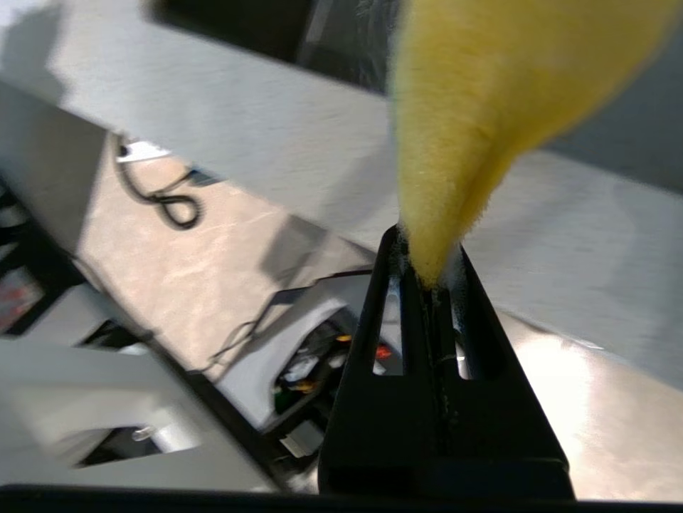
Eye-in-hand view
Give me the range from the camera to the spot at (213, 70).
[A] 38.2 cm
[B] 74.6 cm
[A]
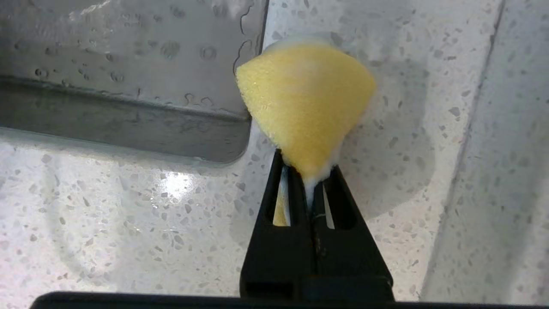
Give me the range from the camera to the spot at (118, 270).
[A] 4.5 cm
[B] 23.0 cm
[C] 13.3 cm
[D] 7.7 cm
[C]
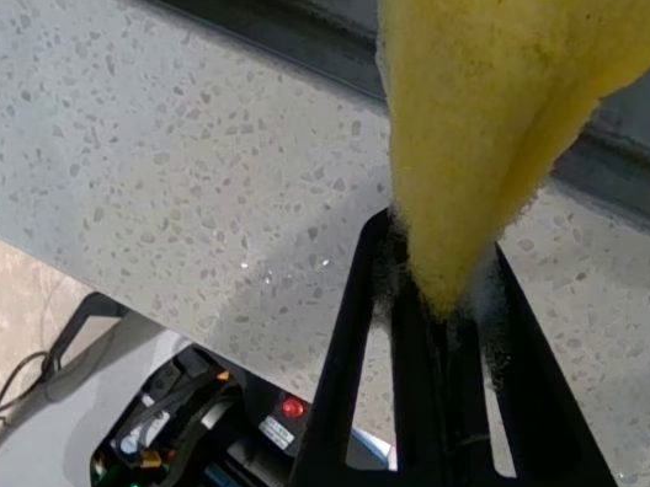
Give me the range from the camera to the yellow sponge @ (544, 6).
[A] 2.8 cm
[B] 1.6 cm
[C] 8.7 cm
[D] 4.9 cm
[C]
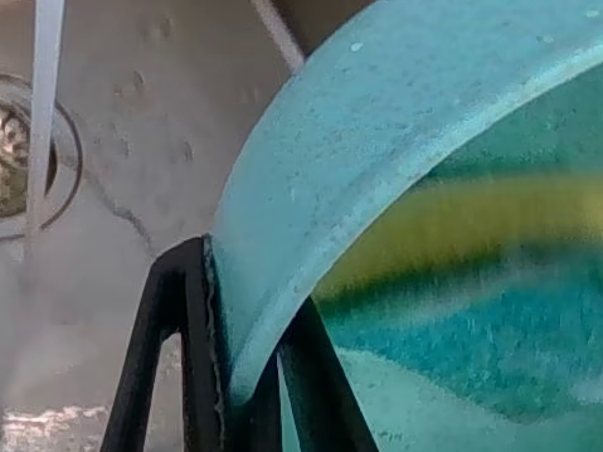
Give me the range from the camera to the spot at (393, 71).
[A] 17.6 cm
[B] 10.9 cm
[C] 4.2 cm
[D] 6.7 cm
[B]
